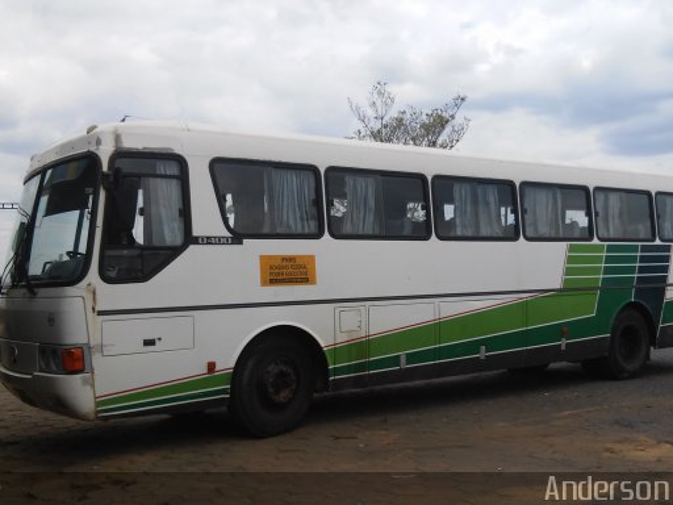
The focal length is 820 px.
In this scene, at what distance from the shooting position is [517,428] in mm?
8737

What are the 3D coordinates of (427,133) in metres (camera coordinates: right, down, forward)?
(3.34, -4.35, 29.86)

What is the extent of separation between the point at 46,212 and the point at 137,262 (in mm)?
1165

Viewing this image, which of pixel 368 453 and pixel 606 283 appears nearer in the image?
pixel 368 453

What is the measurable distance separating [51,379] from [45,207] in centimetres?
177

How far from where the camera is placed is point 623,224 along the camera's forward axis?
12.2m

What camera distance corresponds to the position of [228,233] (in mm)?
7956

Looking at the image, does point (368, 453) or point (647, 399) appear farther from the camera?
point (647, 399)

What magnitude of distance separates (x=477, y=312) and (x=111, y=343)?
4.80m

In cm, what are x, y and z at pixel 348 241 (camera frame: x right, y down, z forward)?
(14, -12, 890)

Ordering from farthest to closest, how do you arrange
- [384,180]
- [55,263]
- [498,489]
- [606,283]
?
[606,283] → [384,180] → [55,263] → [498,489]

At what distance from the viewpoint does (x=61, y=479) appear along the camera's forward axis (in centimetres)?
665

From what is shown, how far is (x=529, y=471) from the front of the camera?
6.79 meters

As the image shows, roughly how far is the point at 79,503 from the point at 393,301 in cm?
434

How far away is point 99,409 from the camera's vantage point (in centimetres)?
700

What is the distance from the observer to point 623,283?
12071 millimetres

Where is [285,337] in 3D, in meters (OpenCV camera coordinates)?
(-0.52, 0.87, 8.40)

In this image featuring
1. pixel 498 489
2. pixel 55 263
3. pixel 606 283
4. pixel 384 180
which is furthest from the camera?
pixel 606 283

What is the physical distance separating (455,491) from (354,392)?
5331mm

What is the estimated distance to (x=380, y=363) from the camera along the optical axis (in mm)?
9093

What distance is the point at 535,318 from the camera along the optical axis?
10824 mm

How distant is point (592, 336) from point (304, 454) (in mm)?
5762
